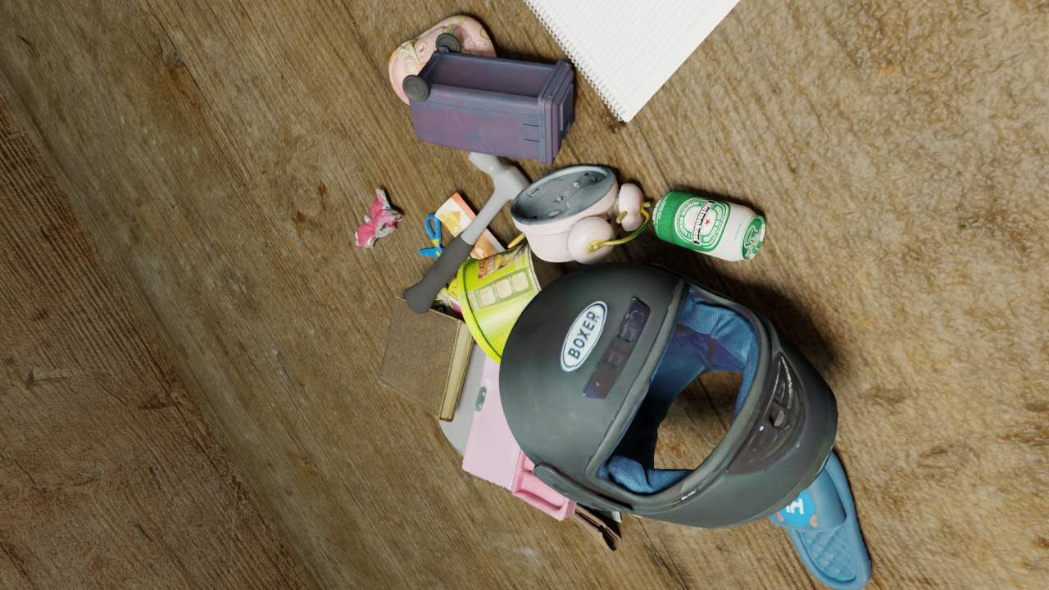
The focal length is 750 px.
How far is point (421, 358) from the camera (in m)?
1.118
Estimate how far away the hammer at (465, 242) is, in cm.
99.7
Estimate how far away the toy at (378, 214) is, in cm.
115.2
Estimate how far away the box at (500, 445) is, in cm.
99.6
